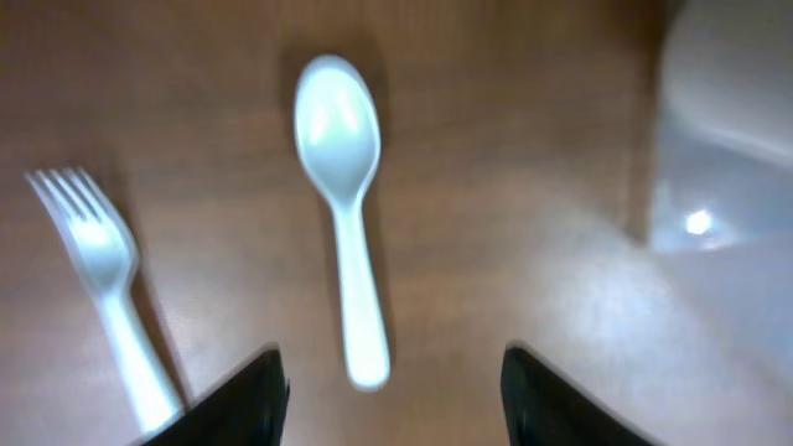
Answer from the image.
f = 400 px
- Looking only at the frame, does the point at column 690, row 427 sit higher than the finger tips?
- No.
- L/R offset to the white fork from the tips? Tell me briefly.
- About 14.6 cm to the left.
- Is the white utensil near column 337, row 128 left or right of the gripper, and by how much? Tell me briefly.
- Probably 2.5 cm to the left.
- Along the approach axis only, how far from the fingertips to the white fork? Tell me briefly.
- Approximately 10.0 cm.
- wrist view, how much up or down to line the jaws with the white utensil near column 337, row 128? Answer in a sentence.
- Offset is 3.3 cm up.
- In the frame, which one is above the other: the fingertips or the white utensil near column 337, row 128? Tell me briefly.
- The white utensil near column 337, row 128 appears above the fingertips in the frame.
